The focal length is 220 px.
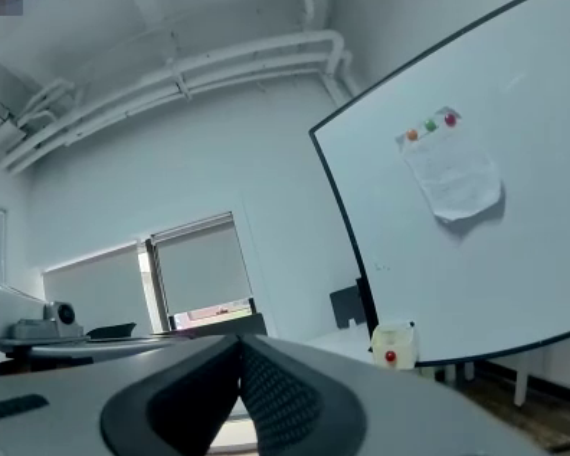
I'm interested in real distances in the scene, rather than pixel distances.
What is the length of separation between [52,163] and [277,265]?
2.677 metres

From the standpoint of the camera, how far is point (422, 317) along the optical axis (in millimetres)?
605

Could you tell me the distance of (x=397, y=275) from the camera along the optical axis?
2.155 ft

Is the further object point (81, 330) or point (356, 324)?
point (356, 324)

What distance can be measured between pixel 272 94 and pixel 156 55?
3.591ft

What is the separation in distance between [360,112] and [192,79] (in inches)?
58.33

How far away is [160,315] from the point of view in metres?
1.484

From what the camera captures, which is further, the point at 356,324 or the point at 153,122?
the point at 153,122

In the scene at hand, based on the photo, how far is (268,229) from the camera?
5.045 ft

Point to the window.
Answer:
(203, 272)

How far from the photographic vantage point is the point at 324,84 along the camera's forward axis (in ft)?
5.935

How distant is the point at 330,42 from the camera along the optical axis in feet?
5.043

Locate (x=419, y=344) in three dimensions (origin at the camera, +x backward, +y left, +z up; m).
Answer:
(-0.600, -0.431, -0.351)

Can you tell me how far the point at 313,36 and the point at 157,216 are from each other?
1.895 m

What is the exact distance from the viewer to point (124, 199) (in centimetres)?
153.6

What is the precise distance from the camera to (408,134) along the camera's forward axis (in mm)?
615

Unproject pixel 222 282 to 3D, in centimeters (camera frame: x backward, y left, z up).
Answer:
(-156.5, 46.5, -41.8)

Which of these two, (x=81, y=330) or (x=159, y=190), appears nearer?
(x=81, y=330)
